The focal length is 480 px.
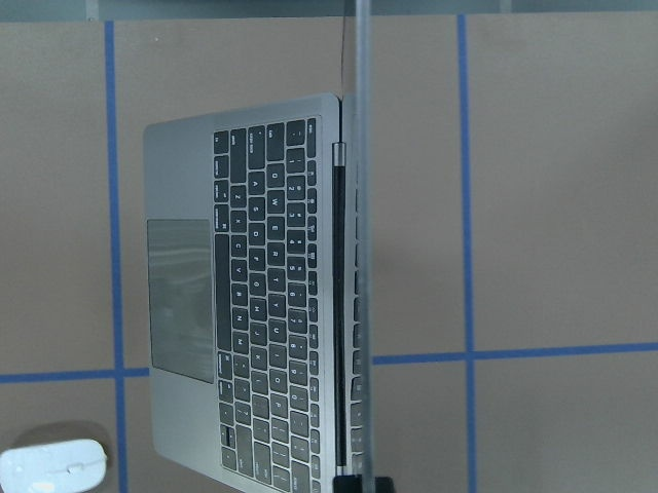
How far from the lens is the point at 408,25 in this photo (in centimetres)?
53.9

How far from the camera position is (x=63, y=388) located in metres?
0.527

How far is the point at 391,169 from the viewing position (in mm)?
542

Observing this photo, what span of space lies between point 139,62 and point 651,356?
2.221ft

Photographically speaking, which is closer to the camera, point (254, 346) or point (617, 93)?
point (254, 346)

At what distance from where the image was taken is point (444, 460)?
550 mm

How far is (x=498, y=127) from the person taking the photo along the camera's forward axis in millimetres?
545

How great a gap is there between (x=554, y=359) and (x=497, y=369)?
0.069 m

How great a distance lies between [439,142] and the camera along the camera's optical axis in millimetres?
543

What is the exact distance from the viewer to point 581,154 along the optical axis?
1.804 ft

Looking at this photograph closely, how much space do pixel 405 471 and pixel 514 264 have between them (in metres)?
0.270

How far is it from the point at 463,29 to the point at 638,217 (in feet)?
0.979

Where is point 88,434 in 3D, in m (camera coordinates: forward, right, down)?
(0.529, -0.267, 0.208)

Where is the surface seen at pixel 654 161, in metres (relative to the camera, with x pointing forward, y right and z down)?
(0.553, 0.379, -0.101)

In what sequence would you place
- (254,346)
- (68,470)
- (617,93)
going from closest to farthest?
(254,346) < (68,470) < (617,93)

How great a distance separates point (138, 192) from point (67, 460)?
0.985ft

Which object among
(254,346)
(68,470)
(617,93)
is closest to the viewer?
(254,346)

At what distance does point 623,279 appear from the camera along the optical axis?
55.4 cm

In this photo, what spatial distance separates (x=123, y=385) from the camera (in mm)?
532

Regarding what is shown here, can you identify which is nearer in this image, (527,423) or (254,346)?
(254,346)

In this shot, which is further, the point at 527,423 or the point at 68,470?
the point at 527,423

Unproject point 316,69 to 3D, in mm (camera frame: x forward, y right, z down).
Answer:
(536, -14, -201)

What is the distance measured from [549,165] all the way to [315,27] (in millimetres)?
310
